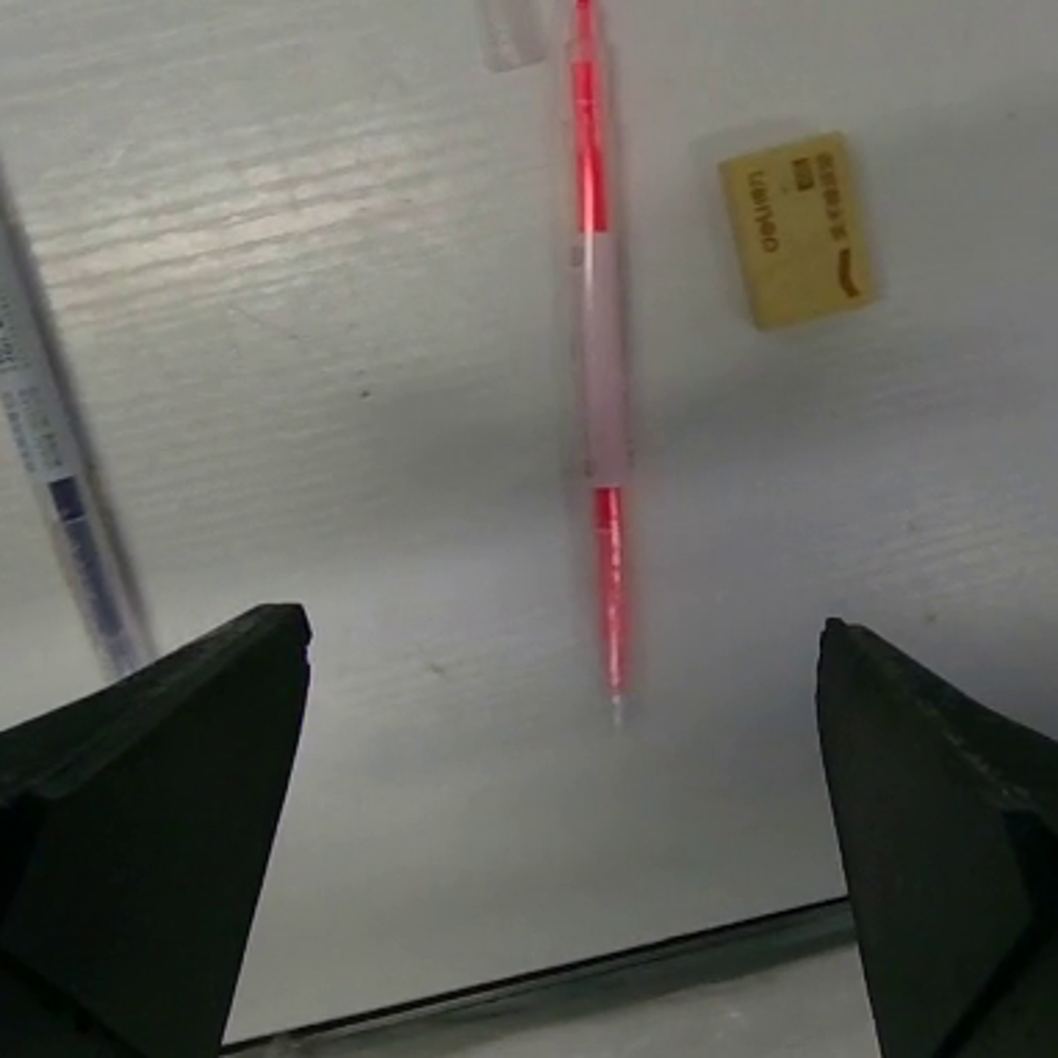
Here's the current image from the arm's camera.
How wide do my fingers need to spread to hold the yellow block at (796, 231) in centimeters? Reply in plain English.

Somewhere near 2.3 centimetres.

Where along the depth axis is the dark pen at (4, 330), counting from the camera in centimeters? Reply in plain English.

20.4 centimetres, roughly.

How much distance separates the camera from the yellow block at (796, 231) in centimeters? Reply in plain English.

About 19.8 centimetres from the camera.

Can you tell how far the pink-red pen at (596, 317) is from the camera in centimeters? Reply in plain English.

21.1 centimetres from the camera.

